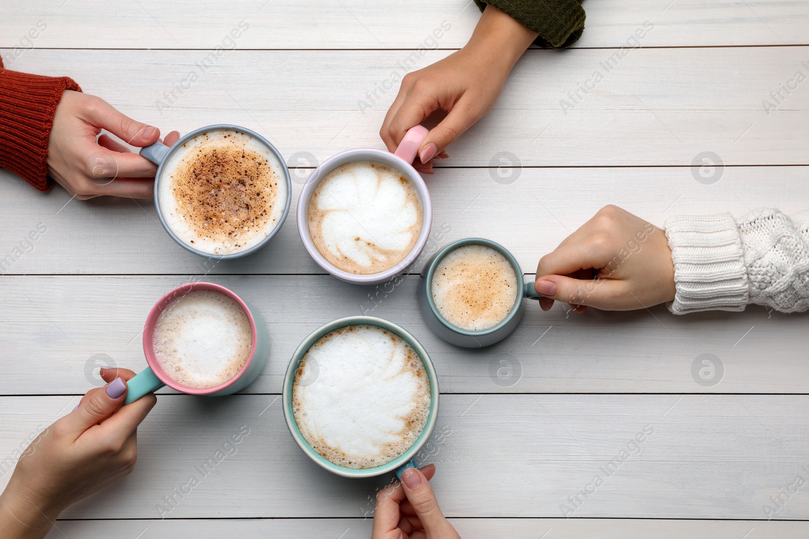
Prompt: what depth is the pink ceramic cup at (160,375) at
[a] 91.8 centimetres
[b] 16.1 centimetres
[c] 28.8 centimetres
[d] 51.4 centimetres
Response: [d]

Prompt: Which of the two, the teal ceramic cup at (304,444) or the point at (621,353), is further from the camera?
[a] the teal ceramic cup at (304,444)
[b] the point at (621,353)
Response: [b]

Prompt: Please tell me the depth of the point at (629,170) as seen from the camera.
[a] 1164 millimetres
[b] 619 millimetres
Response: [b]

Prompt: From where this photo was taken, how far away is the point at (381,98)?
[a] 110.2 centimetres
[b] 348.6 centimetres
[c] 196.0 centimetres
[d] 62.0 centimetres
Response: [d]

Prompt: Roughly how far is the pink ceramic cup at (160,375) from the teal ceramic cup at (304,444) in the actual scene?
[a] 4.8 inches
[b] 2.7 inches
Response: [a]

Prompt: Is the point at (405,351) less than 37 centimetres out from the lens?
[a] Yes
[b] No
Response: [b]

